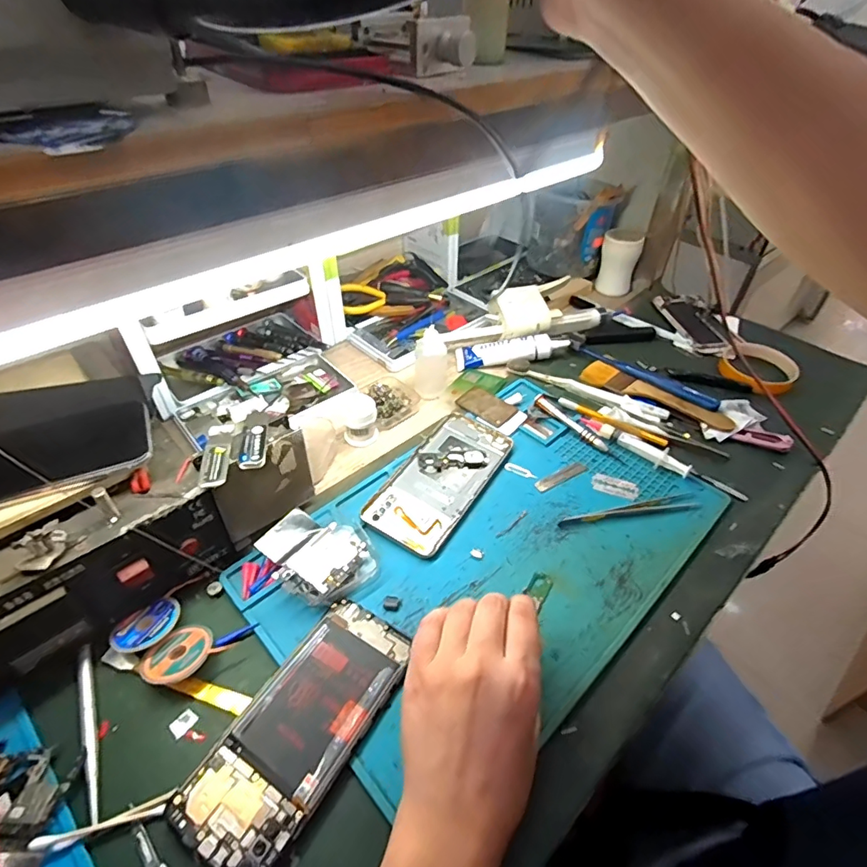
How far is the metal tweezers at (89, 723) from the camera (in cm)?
31.5
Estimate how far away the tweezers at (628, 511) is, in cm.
44.1
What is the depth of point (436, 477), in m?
0.463
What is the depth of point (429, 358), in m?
0.543
